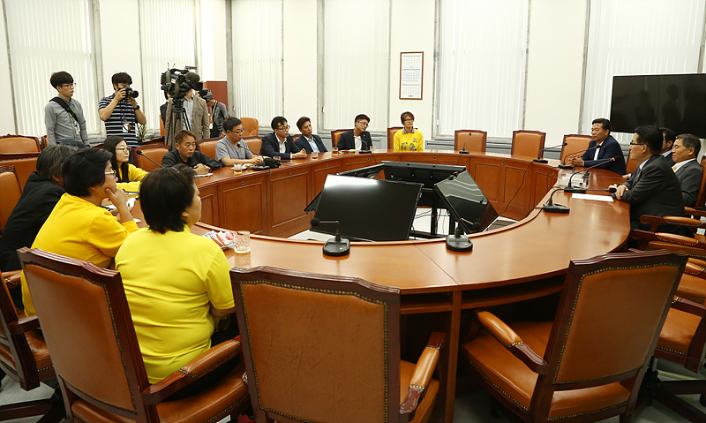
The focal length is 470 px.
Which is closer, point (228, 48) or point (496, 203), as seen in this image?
point (496, 203)

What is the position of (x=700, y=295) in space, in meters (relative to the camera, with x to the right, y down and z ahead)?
(1.62, 0.39, 2.20)

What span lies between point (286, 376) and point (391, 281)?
591 mm

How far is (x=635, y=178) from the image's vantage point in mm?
3477

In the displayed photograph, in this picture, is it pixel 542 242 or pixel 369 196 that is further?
pixel 369 196

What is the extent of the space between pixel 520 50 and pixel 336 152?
3155 millimetres

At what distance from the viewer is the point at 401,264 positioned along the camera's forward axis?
1.91m

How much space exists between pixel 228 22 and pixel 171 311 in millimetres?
8266

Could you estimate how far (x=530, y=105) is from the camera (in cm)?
673

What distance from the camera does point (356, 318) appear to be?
3.75 feet

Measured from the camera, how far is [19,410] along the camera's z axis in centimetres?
192

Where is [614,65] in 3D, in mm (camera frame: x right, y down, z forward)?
(3444, -1917, 6203)

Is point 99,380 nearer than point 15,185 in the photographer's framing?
Yes

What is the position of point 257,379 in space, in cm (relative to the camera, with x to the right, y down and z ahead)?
(-27, 47, 133)

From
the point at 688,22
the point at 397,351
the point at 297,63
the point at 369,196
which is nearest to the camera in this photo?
the point at 397,351

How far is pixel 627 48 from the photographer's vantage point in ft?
20.0

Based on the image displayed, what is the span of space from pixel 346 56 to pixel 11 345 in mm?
6995

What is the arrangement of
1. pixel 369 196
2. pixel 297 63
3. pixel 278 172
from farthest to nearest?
1. pixel 297 63
2. pixel 278 172
3. pixel 369 196

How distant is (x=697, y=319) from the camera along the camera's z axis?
201 centimetres

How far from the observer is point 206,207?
3.59m

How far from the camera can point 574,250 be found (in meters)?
2.12

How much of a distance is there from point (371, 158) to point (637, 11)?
3899 millimetres

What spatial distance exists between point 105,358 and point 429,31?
22.6 ft
